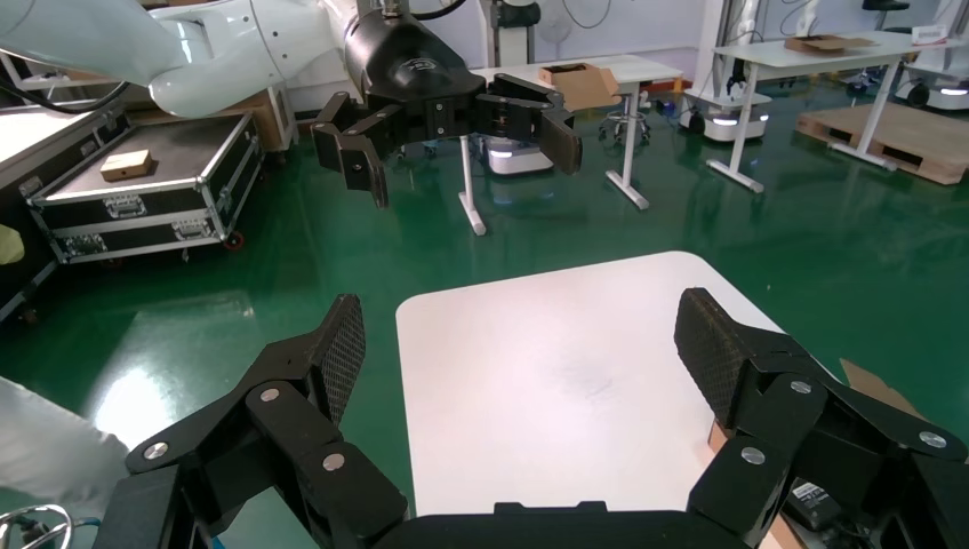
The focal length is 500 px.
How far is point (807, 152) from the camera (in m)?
3.381
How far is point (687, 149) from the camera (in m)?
3.516
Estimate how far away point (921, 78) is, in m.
3.784
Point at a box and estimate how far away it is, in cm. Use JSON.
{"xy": [586, 85], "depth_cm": 235.2}
